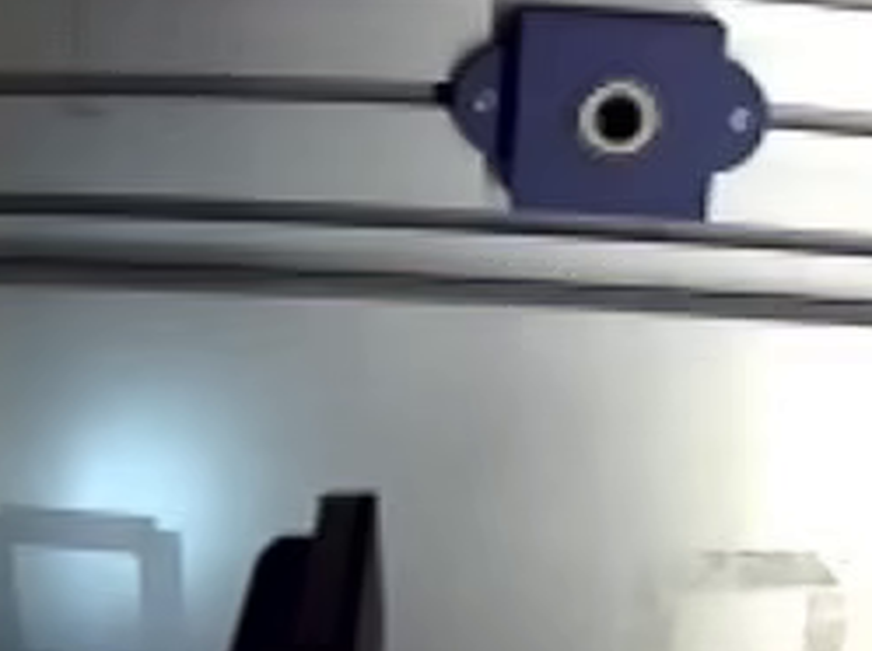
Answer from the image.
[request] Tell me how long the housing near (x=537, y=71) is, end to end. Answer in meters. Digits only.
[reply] 0.125
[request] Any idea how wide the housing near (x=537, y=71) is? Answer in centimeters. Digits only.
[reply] 7.7
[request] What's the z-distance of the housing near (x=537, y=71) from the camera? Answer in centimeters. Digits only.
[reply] 47.8
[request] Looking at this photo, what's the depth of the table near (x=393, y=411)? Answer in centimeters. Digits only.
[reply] 54.6
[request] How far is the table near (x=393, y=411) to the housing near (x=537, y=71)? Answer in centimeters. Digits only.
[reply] 15.2
